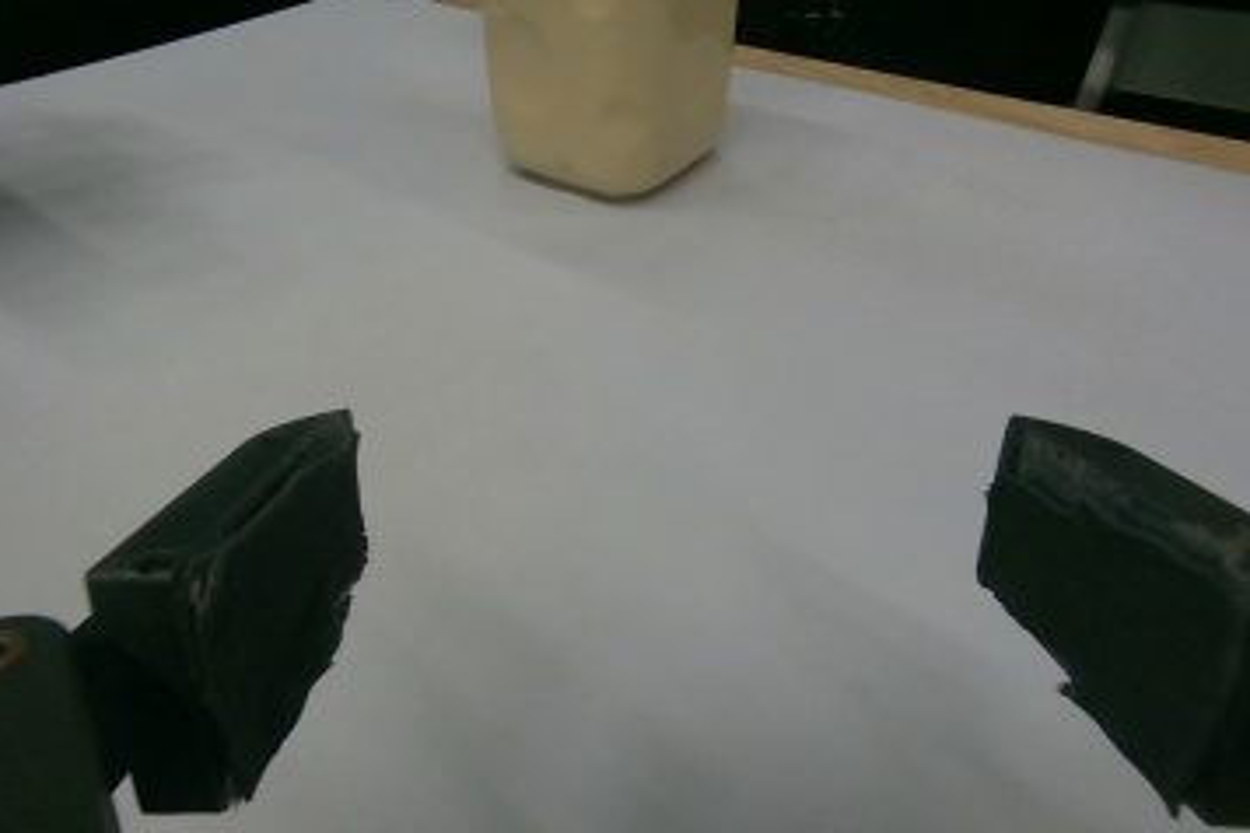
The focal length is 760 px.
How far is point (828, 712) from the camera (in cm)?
15.2
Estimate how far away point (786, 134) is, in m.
0.365
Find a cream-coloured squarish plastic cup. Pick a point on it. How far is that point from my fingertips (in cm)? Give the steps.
Where the fingertips would meet: at (654, 456), depth ≈ 11.2 cm
Cream-coloured squarish plastic cup: at (607, 61), depth ≈ 27.2 cm
Forward = object depth - fingertip depth = 27.2 - 11.2 = 16.0 cm
Right of the fingertips ≈ -0.4 cm
Down from the fingertips ≈ -13.2 cm
Total distance = √(forward² + right² + down²) = √(16.0² + (-0.4)² + (-13.2)²) = 20.7 cm
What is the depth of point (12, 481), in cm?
20.7
